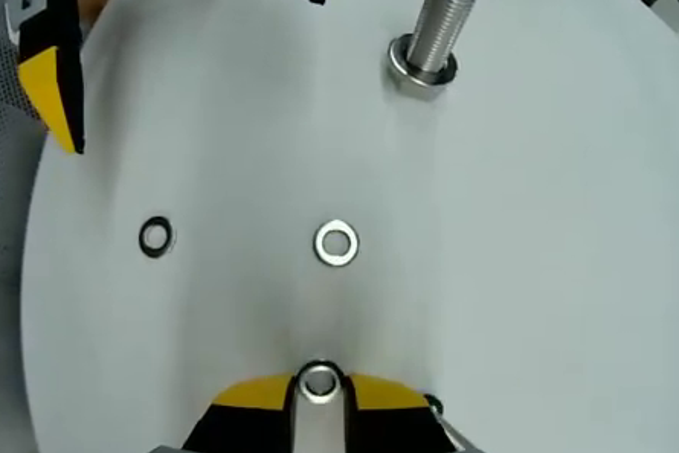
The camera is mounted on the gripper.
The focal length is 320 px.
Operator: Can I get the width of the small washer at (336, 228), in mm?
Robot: 18 millimeters.
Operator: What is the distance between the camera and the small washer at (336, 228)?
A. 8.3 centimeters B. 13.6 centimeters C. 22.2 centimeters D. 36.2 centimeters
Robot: B
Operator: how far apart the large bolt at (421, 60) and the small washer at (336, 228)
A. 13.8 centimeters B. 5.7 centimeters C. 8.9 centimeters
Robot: C
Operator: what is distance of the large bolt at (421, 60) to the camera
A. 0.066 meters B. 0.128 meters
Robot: B
